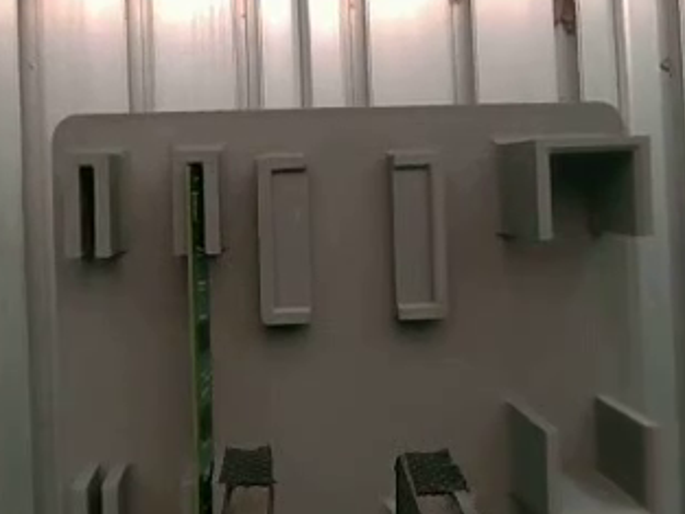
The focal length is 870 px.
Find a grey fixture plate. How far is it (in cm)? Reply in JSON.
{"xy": [515, 326], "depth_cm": 31.2}
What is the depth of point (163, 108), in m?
0.317
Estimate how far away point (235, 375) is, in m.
0.308
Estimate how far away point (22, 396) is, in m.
0.312
